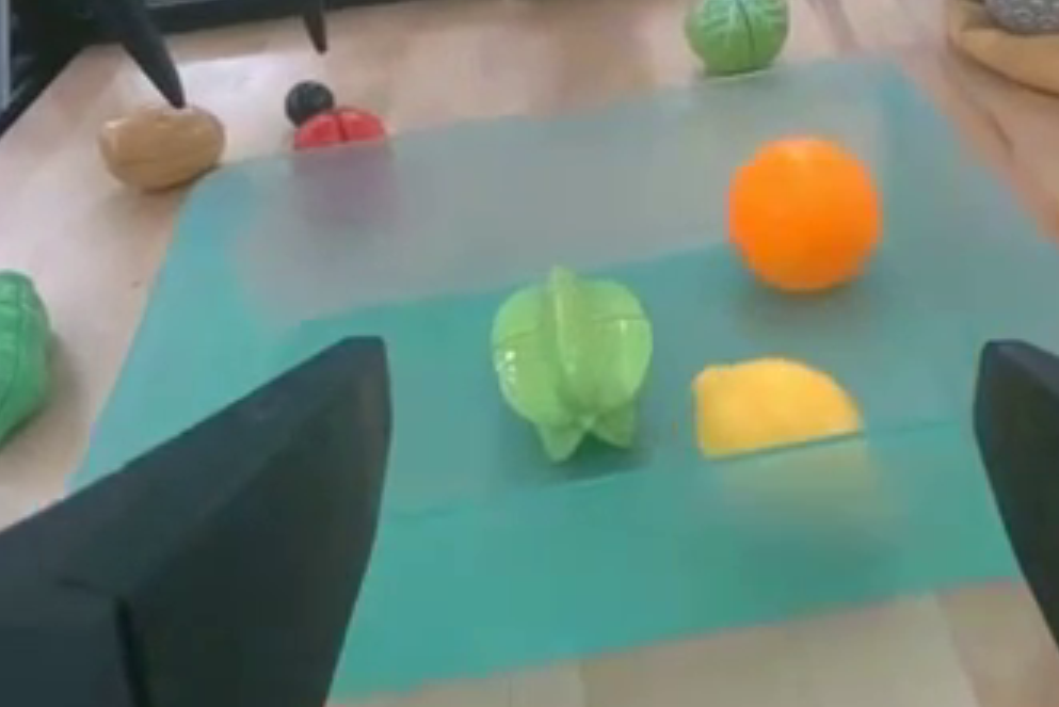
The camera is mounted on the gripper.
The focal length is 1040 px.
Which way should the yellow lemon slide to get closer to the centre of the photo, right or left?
Left

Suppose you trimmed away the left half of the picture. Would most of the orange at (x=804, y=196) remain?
Yes

